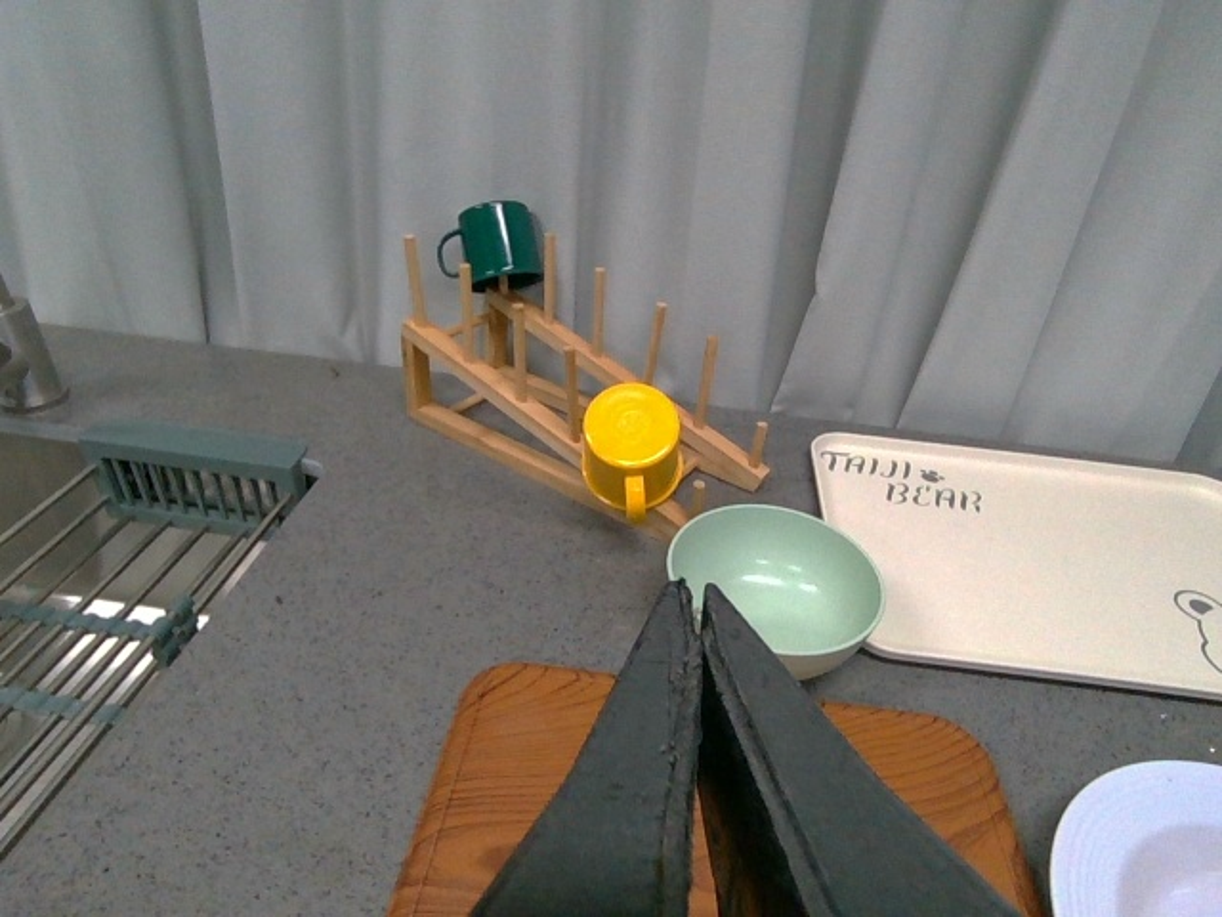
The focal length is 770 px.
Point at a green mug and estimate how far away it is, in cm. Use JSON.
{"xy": [493, 230], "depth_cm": 69.3}
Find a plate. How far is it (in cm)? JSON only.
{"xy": [1138, 835], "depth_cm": 37.9}
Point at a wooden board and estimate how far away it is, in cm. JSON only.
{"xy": [524, 717], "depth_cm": 43.2}
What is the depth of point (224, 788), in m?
0.397
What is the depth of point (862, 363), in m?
0.735
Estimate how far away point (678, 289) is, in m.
0.723
